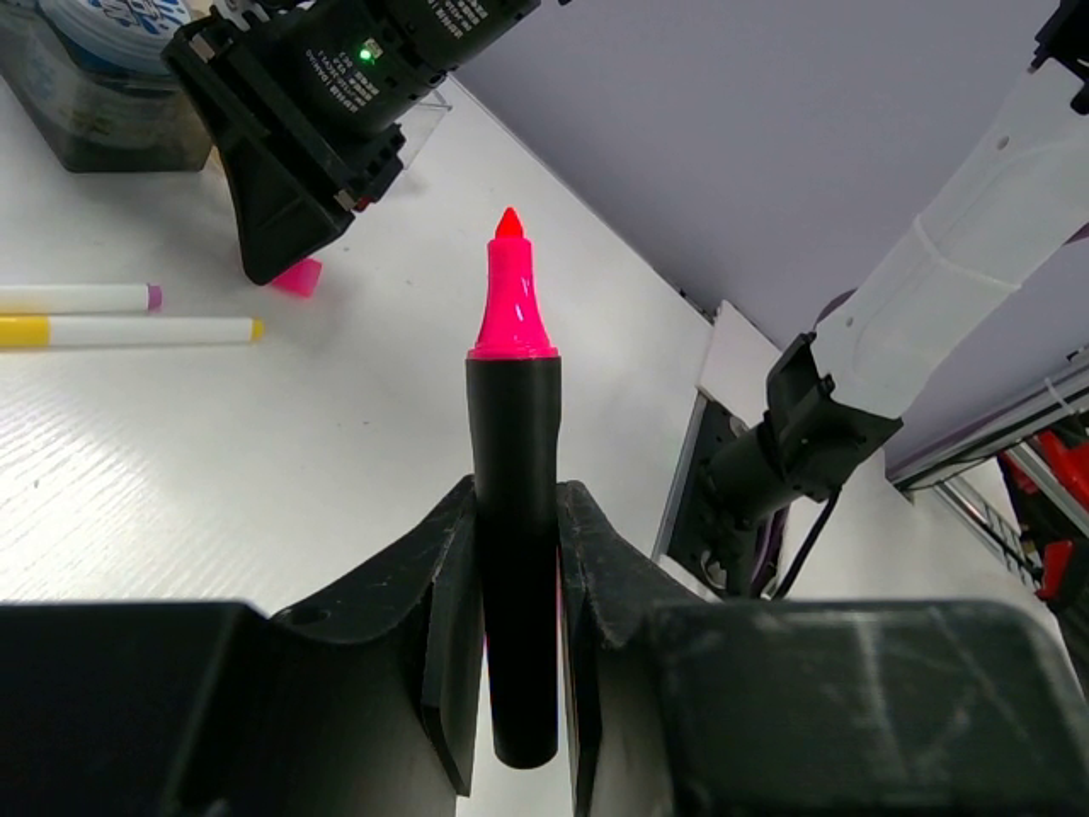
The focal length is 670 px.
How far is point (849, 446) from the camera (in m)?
0.428
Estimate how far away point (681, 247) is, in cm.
73.5
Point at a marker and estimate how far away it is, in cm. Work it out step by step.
Position in the image: (513, 366)
Opposite edges: (475, 489), (555, 489)
Size in the image = 555 - 475 = 80 px
Real size ≈ 1.4 cm
Depth = focal length * real size / size in the image = 670 * 1.4 / 80 = 11.7 cm
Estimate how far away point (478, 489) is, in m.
0.119
